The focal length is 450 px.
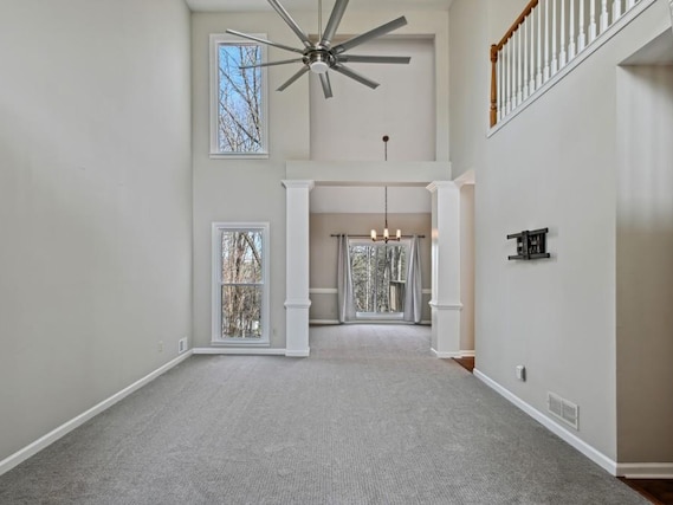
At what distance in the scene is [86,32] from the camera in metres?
3.62

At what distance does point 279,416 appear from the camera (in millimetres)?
3726

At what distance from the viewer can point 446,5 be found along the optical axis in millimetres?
6352

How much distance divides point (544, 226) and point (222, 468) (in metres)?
2.95

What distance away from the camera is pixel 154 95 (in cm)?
502

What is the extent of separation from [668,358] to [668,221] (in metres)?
0.82

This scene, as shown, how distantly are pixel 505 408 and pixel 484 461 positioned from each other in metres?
1.24

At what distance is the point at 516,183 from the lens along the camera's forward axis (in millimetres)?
4139

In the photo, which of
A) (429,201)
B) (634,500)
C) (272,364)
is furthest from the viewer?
(429,201)

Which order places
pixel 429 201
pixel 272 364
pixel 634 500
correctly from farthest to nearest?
pixel 429 201 > pixel 272 364 > pixel 634 500

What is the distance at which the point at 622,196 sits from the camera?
273 cm

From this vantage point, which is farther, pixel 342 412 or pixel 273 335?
pixel 273 335

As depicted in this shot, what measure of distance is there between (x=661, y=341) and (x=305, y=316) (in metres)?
4.39

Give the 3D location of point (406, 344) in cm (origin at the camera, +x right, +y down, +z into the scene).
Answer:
(117, 155, 754)

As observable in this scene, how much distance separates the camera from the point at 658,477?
2698mm

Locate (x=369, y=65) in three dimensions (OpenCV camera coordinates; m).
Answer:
(0.57, -3.27, 7.84)

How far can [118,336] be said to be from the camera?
4125mm

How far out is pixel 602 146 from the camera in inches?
113

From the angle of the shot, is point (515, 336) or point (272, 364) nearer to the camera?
point (515, 336)

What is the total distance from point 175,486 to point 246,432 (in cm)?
89

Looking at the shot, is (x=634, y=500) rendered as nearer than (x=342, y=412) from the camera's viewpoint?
Yes

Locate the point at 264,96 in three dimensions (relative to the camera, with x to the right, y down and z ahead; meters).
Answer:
(-1.05, -2.26, 6.44)

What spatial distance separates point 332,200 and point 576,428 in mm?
7904
